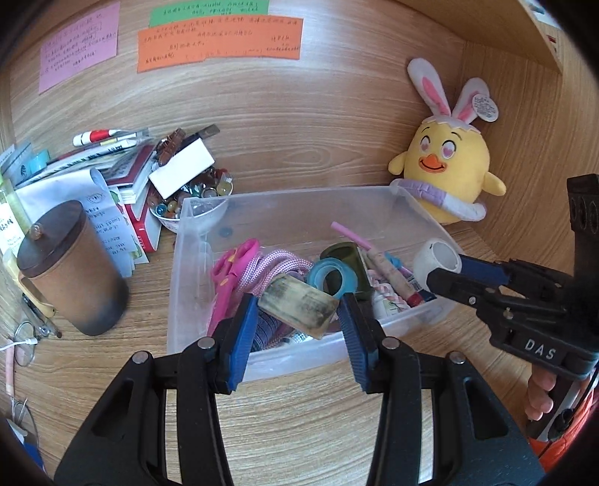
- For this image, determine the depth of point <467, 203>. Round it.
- About 26 centimetres
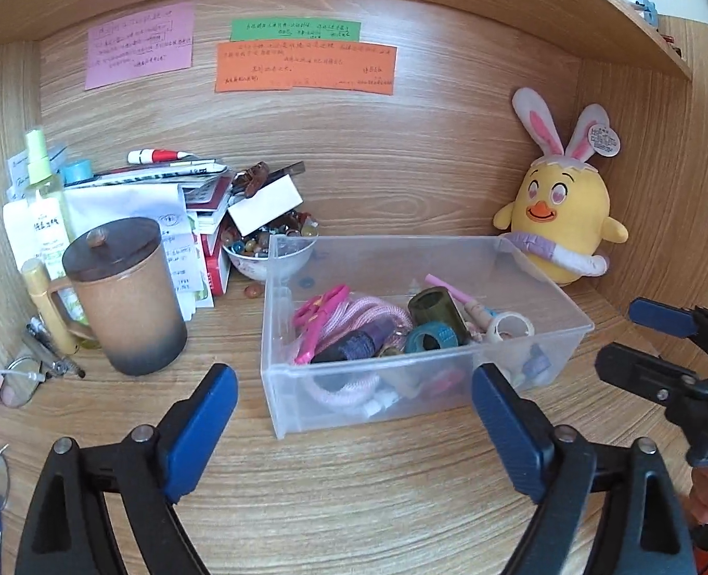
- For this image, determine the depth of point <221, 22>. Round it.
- About 24 centimetres
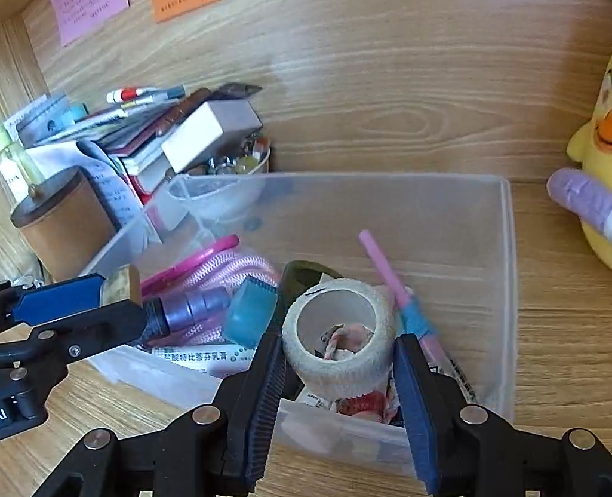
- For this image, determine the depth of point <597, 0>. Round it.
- About 17 centimetres
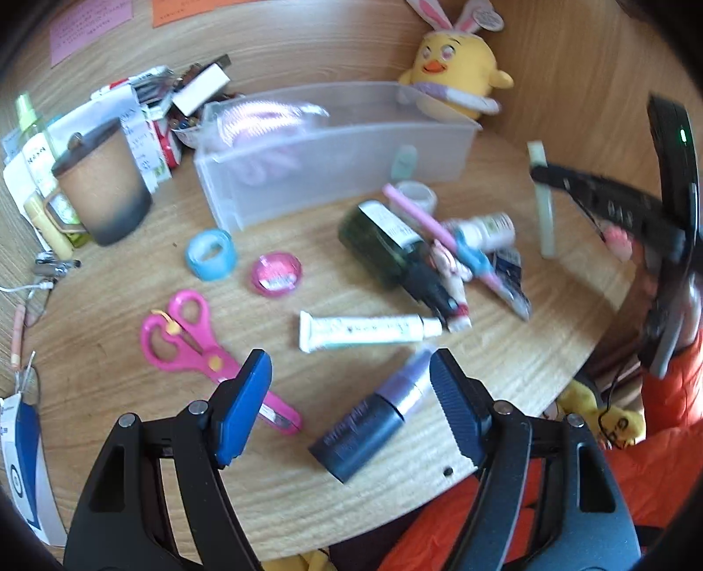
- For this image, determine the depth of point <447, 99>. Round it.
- About 30 centimetres
